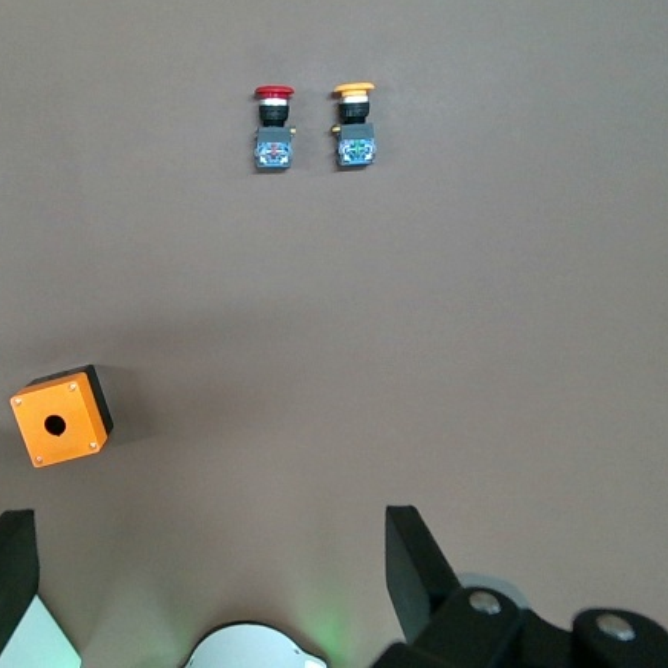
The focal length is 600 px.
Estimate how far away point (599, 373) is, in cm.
63.9
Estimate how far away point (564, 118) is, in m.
0.592
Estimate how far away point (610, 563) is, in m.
0.678
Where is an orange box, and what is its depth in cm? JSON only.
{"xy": [60, 411], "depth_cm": 58.7}
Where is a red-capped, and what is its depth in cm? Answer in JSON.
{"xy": [265, 92], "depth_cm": 56.8}
